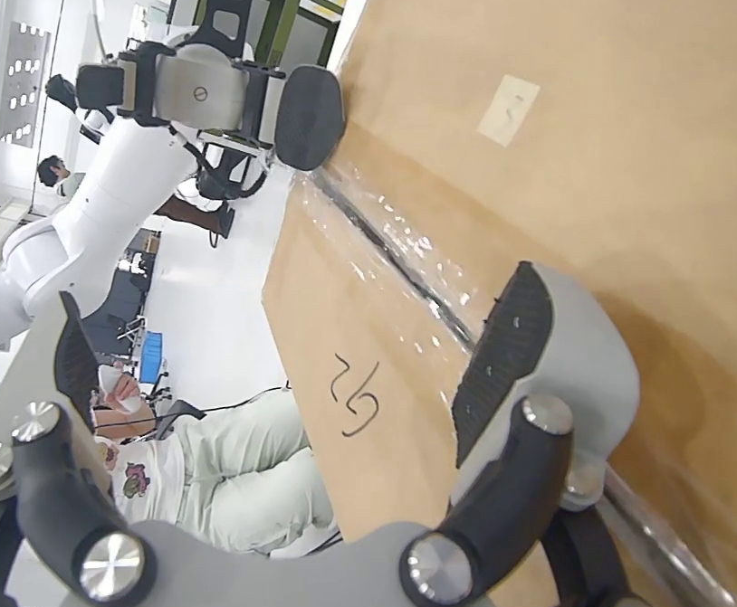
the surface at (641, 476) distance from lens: 105 millimetres.
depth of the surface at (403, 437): 179 millimetres.
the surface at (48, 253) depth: 397 millimetres.
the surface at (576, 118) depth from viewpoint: 124 millimetres.
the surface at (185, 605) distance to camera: 54 millimetres.
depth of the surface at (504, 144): 145 millimetres.
